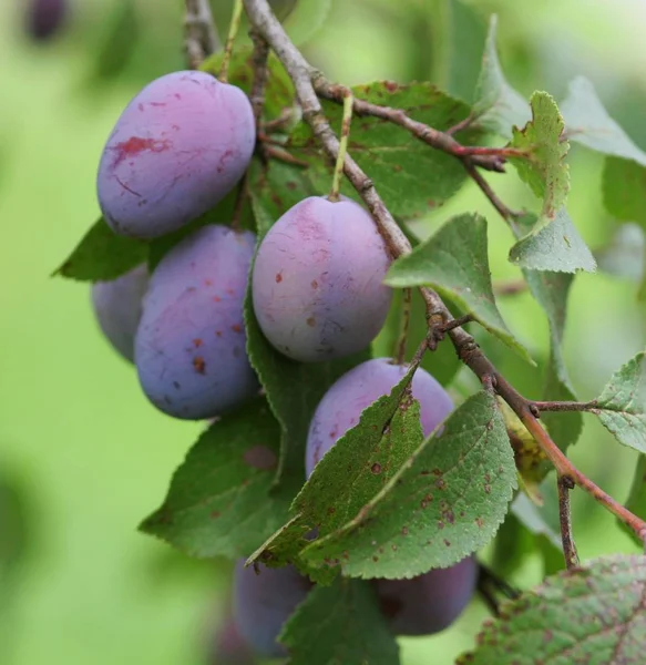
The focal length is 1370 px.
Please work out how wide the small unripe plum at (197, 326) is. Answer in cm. Maybe 2.6 centimetres.
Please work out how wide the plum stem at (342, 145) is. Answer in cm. Maybe 0.2 centimetres.
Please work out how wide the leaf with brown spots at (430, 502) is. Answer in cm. Maybe 3.7 centimetres.
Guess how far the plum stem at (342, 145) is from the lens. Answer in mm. Somewhere near 317 millimetres.
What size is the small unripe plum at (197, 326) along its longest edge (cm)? Approximately 4.9 centimetres.
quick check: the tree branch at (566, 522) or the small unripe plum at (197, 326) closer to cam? Should be the tree branch.
